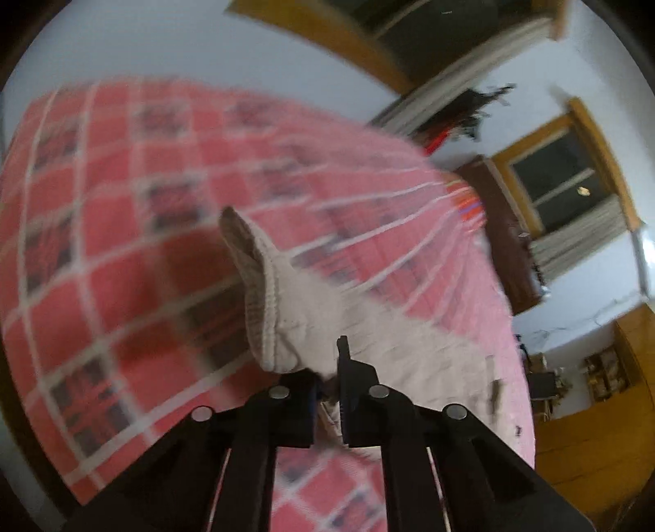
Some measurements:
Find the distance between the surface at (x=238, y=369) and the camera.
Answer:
Somewhere near 14.0 cm.
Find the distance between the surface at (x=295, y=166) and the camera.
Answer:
Somewhere near 24.7 cm.
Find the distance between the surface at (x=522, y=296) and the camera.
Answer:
Somewhere near 221.7 cm.
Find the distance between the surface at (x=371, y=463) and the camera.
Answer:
Somewhere near 17.4 cm.
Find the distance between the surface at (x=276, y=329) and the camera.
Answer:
Somewhere near 9.8 cm.
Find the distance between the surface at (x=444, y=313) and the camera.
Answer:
Somewhere near 34.6 cm.
